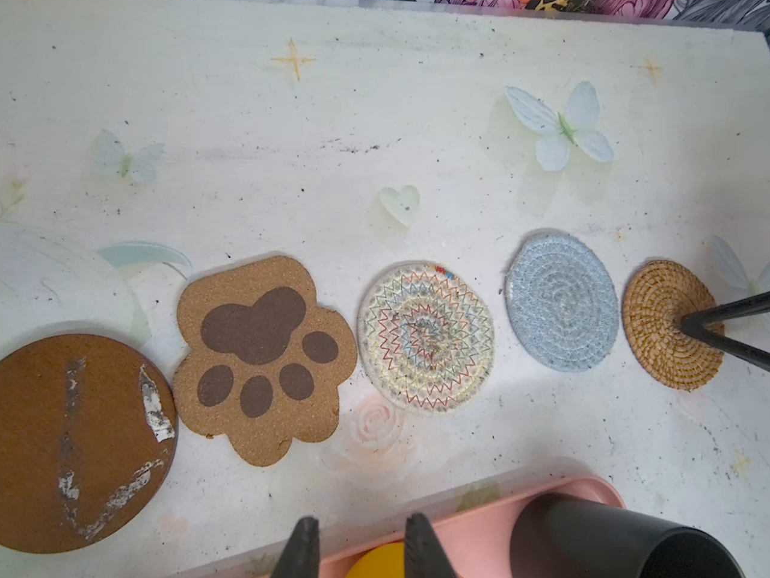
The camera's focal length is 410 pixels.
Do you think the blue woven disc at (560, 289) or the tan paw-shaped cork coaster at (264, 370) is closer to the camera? the tan paw-shaped cork coaster
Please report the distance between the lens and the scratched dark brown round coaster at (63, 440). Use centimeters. 22.4 centimeters
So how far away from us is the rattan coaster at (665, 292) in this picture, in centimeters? 36.5 centimeters
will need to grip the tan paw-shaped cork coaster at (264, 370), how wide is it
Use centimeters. 11.6 centimeters
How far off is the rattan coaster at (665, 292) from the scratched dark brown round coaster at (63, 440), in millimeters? 467 millimeters
